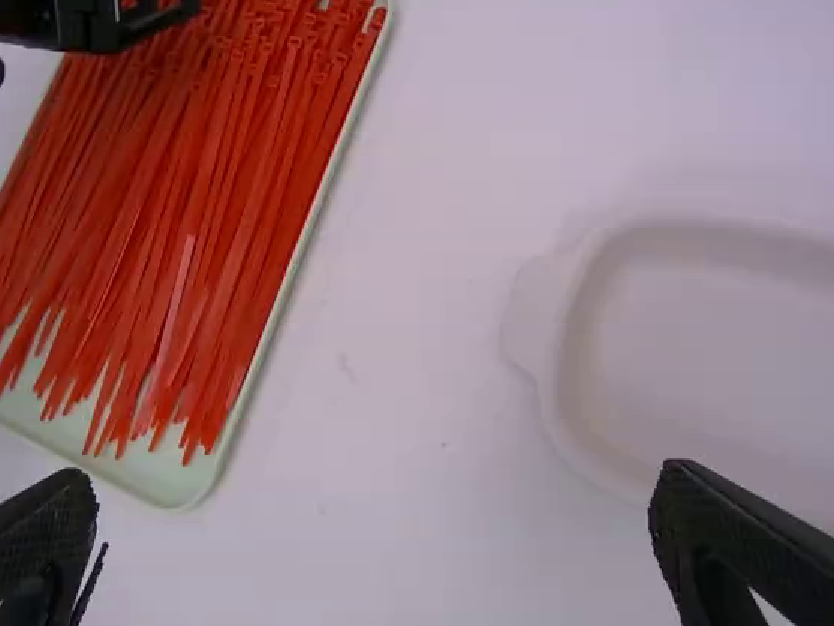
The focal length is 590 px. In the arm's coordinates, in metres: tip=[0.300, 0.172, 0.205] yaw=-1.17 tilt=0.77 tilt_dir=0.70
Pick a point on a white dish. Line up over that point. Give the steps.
White dish: pixel (705, 345)
Spot straight below the gripper: (501, 464)
Error right in the picture: about 0.109 m
Error up in the picture: about 0.059 m
Picture right, in the arm's axes = (cos(yaw), sin(yaw)) = (cos(-1.17), sin(-1.17)) = (0.390, -0.921)
Picture up, in the arm's axes = (-sin(yaw), cos(yaw)) = (0.921, 0.390)
Move = error right * picture right + error up * picture up = 0.109 * (0.390, -0.921) + 0.059 * (0.921, 0.390) = (0.097, -0.077) m
Target = tip + move = (0.300, 0.172) + (0.097, -0.077) = (0.397, 0.095) m
Distance to move = sqrt(0.097^2 + (-0.077)^2) = 0.124 m
Already lined up (within 0.02 m)? 0.124 >= 0.02, so no
